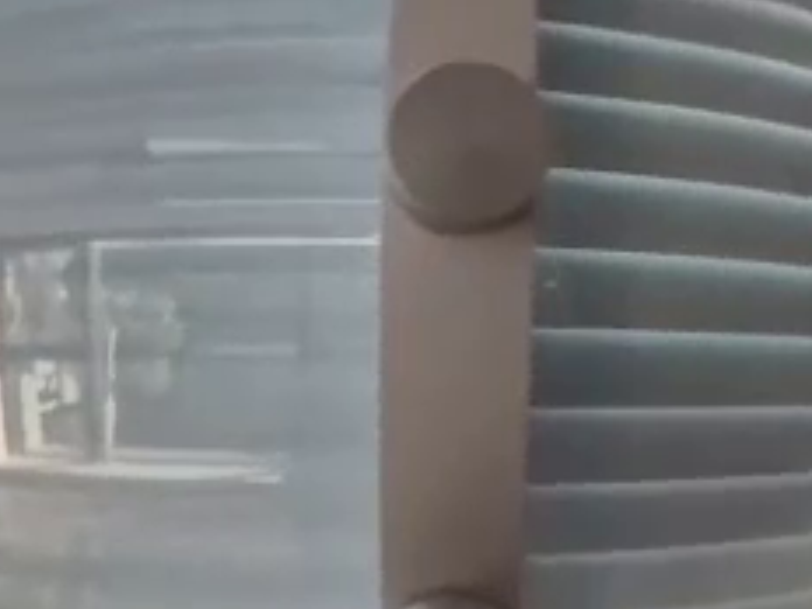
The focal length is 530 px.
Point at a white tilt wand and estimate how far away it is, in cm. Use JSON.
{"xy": [463, 145], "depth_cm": 9.2}
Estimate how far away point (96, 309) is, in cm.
12.0
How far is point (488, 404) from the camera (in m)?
0.104
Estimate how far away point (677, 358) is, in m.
0.135
